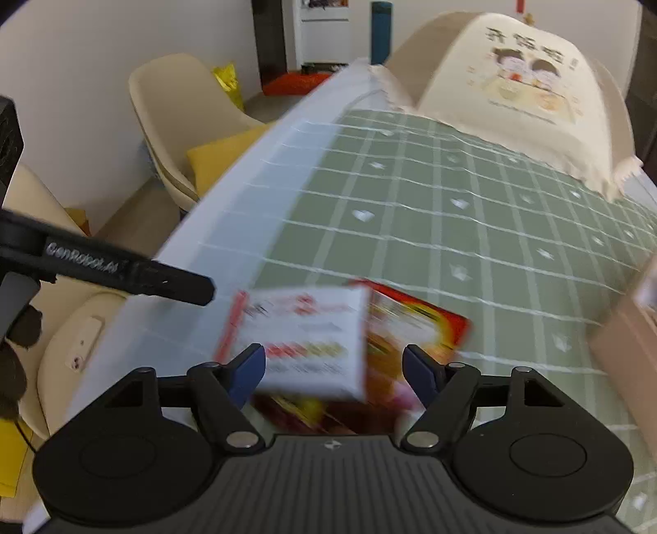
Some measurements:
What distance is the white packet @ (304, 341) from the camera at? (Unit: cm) 17.6
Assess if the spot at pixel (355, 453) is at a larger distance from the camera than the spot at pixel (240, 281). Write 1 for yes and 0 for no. 0
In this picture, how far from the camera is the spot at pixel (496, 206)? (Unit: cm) 30.1
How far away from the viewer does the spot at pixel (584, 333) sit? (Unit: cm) 19.5
